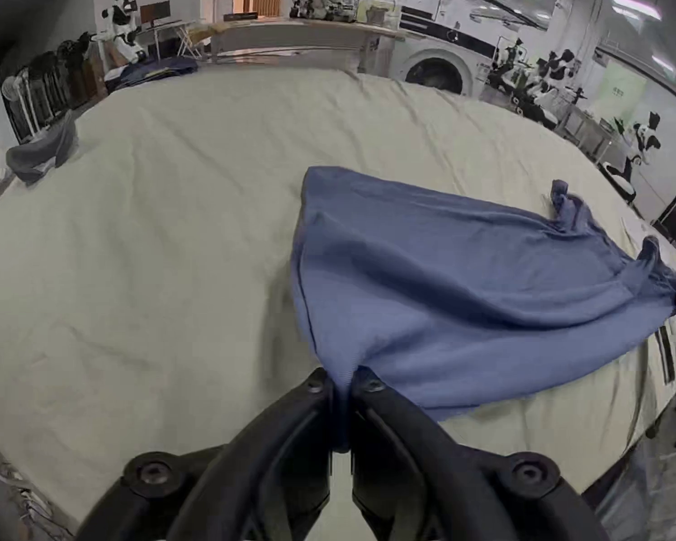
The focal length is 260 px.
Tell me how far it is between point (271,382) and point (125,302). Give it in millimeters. 154
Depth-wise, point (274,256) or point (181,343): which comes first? point (181,343)
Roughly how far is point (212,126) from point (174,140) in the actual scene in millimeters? 73
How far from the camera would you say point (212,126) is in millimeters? 363
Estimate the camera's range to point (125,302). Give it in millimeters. 184
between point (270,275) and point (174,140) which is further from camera point (174,140)
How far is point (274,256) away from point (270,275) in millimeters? 22
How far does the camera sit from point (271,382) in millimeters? 179
